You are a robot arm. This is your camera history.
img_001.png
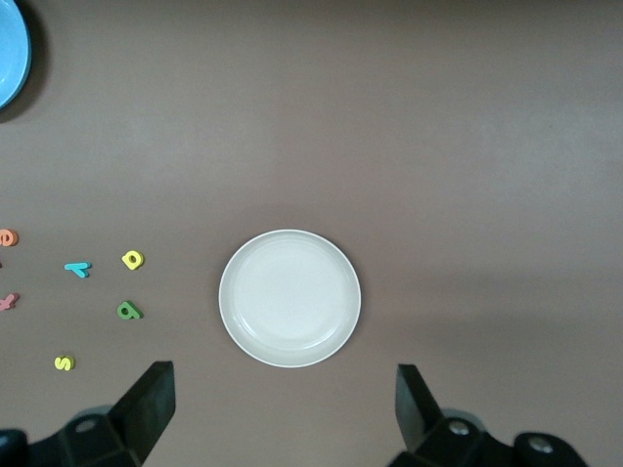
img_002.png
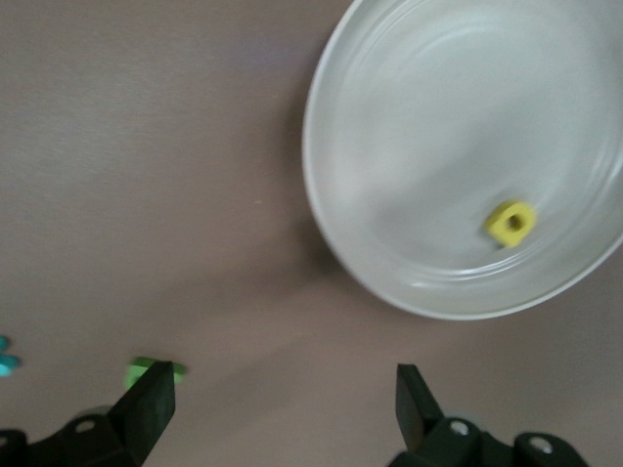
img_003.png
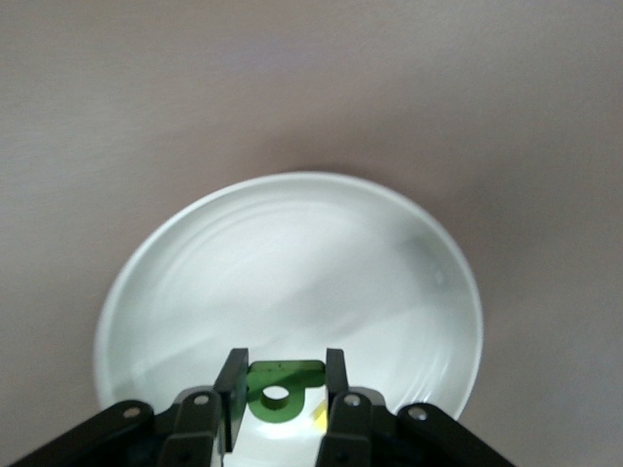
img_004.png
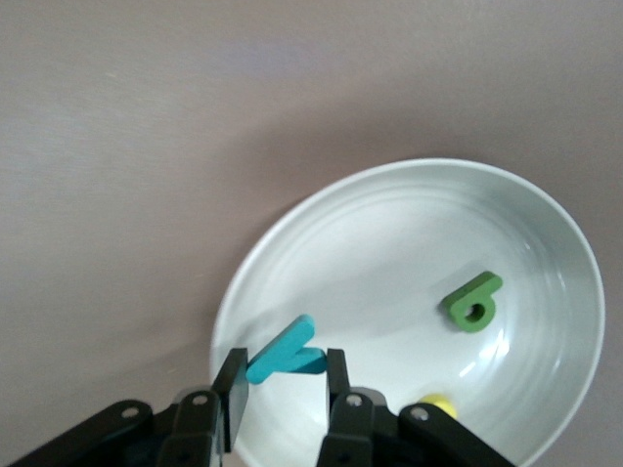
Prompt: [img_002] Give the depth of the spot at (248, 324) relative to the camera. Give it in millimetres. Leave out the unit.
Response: 240

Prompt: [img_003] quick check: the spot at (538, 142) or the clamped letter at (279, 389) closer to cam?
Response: clamped letter at (279, 389)

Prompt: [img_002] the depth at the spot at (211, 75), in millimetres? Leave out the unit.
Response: 193

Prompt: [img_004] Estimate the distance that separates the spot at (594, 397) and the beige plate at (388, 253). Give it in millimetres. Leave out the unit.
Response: 176

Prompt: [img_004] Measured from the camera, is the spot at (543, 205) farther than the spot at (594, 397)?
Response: no

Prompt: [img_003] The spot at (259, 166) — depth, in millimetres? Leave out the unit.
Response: 195

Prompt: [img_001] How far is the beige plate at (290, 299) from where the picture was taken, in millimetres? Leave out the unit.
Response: 547

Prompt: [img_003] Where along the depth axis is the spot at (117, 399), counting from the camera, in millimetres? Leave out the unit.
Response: 192

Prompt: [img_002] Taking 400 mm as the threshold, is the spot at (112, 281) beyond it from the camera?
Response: no

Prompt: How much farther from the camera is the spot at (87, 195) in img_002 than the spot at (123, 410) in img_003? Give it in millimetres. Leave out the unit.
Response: 97

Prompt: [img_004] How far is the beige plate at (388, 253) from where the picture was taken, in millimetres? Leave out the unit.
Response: 196

